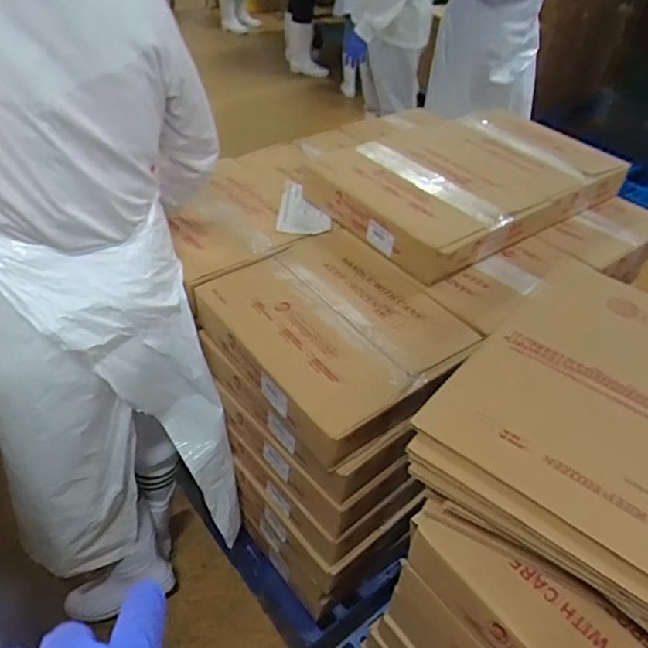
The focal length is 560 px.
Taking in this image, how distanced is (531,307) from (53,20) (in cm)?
97.0

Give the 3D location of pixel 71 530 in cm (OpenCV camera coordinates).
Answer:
(-49.1, 40.2, 109.6)

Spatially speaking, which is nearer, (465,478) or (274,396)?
(465,478)

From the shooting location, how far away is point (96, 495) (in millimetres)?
1069

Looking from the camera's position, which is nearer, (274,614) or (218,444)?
(218,444)

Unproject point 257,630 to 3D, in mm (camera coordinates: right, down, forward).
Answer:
(-157, 722, 1327)

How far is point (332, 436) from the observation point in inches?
31.14

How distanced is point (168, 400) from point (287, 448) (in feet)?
0.836

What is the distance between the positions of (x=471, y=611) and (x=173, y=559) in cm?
98.6

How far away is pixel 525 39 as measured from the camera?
7.737 feet

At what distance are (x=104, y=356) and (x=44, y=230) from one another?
0.233 m

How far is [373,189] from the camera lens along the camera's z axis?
1154 millimetres

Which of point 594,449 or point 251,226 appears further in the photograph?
point 251,226

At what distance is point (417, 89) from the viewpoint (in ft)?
8.357

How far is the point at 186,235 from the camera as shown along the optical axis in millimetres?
1146

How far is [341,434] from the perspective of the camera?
79.4 cm

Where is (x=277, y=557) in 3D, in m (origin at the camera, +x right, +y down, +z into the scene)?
(-0.099, 0.497, 1.199)

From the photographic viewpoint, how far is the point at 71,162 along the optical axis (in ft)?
2.532

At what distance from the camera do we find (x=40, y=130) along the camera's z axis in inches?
28.86

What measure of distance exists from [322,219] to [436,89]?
1715mm

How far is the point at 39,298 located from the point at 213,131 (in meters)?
0.382

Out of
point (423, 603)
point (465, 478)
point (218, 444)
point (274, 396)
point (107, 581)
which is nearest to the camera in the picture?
point (465, 478)

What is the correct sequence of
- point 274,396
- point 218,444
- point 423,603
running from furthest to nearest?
point 218,444
point 274,396
point 423,603
